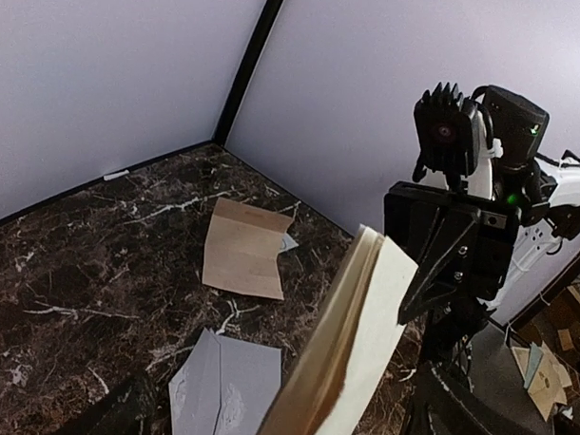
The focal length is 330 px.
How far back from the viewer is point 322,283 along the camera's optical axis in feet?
2.053

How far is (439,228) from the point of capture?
190 mm

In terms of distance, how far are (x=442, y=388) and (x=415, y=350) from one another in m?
0.586

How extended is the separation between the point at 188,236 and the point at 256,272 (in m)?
0.138

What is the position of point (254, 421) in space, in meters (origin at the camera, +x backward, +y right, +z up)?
(-0.364, -0.044, -0.264)

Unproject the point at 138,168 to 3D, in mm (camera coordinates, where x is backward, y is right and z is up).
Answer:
(-653, -329, 107)

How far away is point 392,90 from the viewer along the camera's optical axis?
69.7cm

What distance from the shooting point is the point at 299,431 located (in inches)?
4.19

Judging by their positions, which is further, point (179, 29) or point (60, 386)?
point (179, 29)

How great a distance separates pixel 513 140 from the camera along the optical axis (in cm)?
21.6

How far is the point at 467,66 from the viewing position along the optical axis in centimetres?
59.5

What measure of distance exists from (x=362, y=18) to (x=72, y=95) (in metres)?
0.636

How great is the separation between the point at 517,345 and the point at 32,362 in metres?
1.075

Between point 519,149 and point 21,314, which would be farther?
point 21,314

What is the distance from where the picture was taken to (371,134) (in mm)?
760

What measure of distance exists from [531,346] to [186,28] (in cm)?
121.9

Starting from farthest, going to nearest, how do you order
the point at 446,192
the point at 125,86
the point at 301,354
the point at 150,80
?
1. the point at 150,80
2. the point at 125,86
3. the point at 446,192
4. the point at 301,354

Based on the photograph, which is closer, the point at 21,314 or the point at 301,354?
the point at 301,354

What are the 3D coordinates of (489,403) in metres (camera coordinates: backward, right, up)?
(-0.527, 0.427, -0.393)

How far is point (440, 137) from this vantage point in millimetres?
174

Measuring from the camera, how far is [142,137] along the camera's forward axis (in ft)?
2.141

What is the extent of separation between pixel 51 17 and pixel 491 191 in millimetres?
553

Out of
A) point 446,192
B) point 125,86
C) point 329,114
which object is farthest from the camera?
point 329,114
